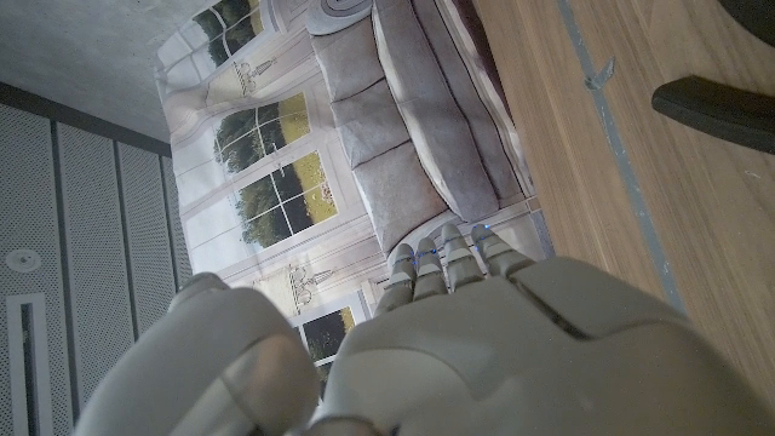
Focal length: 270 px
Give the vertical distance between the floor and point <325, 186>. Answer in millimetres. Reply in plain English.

Its height is 427 mm.

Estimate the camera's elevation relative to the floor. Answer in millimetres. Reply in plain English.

The camera is at 182 mm.

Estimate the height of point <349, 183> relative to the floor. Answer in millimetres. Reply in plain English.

Its height is 368 mm.

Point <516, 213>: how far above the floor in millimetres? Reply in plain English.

It's 46 mm up.

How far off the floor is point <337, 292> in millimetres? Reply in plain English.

It's 457 mm up.

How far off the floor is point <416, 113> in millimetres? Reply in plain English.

Its height is 183 mm.

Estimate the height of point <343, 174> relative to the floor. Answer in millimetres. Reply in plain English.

Its height is 376 mm.

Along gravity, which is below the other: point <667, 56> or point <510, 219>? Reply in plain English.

Point <667, 56> is lower.

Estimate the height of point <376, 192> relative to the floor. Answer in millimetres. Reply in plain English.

It's 311 mm up.

